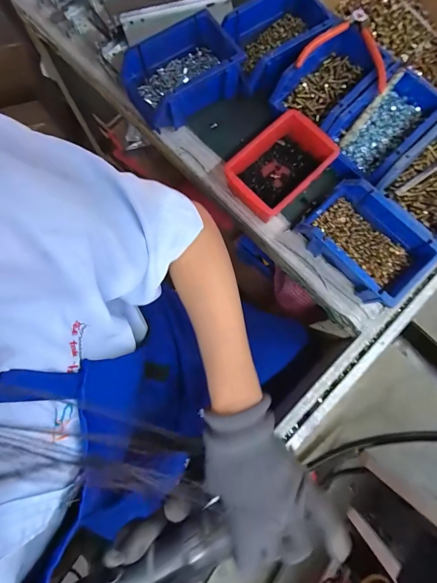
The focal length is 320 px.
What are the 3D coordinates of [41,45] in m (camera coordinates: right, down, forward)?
(-0.313, -0.439, 0.577)

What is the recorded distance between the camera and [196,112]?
49.2cm

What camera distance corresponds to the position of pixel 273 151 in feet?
1.59

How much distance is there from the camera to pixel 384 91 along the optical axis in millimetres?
433

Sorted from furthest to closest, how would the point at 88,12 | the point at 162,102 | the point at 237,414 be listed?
1. the point at 88,12
2. the point at 162,102
3. the point at 237,414

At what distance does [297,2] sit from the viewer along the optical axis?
475 millimetres

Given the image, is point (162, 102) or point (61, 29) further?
point (61, 29)

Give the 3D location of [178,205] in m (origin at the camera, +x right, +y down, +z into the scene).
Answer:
(-0.037, -0.081, 0.302)

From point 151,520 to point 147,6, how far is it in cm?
66.3

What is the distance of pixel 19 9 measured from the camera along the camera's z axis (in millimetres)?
526

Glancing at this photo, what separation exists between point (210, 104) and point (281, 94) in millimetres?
110

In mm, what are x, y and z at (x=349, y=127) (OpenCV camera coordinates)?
(194, -241, 455)

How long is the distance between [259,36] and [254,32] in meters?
0.01

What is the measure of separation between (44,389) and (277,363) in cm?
43.7

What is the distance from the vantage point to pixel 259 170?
0.48 m

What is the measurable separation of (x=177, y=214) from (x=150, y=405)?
287mm

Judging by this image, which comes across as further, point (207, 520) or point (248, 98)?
point (248, 98)

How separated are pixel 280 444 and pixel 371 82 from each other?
48.2 cm

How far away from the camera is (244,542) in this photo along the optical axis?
10.75 inches

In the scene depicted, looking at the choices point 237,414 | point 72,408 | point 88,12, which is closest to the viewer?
point 72,408

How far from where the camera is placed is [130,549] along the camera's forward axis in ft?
0.93

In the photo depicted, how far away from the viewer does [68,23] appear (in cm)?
50.9

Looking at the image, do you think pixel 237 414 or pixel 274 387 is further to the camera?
pixel 274 387
